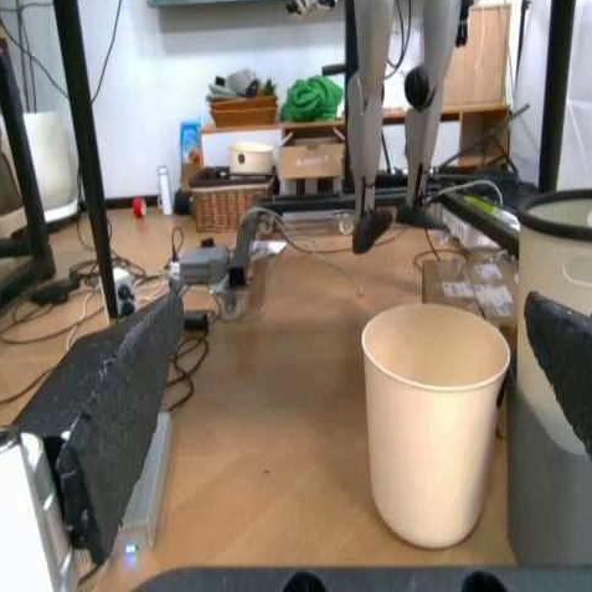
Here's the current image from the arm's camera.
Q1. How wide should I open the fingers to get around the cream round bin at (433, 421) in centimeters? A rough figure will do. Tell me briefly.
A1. 19 cm, roughly.

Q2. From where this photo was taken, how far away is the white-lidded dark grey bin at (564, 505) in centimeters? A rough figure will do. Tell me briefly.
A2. That's 49 cm.

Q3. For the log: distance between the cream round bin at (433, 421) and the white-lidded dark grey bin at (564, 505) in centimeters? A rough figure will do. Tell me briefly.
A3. Straight line: 17 cm.

